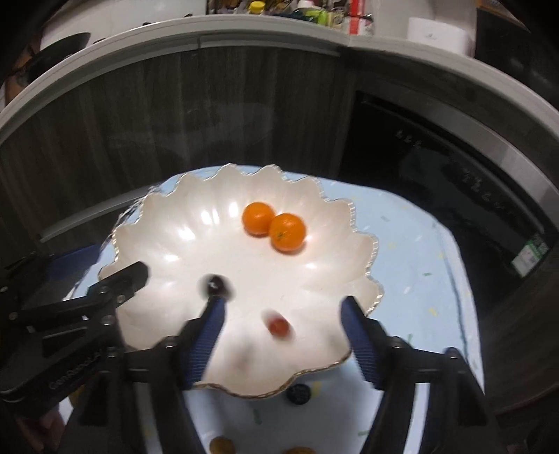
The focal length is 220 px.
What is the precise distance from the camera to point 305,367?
0.449 ft

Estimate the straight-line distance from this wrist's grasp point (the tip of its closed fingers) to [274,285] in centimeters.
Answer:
11.1

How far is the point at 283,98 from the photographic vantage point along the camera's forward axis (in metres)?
0.45

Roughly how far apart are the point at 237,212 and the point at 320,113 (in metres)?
0.43

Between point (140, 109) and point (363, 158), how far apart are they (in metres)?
0.58

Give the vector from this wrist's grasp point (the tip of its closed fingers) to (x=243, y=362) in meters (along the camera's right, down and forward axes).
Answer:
(-0.036, 0.075, 0.042)

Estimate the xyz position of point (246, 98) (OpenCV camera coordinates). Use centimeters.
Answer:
(-8.4, -33.0, 41.6)

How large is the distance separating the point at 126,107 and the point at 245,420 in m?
0.55

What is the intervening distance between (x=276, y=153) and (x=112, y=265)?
503 millimetres

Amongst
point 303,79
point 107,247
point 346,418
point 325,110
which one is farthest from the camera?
point 325,110

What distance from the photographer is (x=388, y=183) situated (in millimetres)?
498

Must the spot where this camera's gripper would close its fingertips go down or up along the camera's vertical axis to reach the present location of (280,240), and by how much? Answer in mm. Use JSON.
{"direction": "up", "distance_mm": 36}

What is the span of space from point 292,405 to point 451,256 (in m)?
0.32

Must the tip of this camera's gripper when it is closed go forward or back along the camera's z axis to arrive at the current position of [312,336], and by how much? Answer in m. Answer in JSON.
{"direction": "forward", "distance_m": 0.057}

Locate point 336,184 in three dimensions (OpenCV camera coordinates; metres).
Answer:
(0.104, -0.107, 0.395)

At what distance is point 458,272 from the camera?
0.26 m

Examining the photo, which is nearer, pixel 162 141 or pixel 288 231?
pixel 288 231

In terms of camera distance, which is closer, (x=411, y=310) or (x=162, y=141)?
(x=411, y=310)

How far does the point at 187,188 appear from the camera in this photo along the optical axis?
0.897ft

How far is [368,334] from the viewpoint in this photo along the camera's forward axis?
79mm

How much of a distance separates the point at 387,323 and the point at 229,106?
0.51m

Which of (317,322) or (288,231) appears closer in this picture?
(317,322)

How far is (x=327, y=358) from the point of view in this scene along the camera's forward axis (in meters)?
0.14

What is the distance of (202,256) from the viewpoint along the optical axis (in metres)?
0.26

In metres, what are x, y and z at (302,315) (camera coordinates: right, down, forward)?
(0.021, 0.078, 0.212)

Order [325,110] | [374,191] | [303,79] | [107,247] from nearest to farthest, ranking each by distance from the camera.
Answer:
[107,247], [374,191], [303,79], [325,110]

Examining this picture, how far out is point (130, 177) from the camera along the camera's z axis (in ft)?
1.36
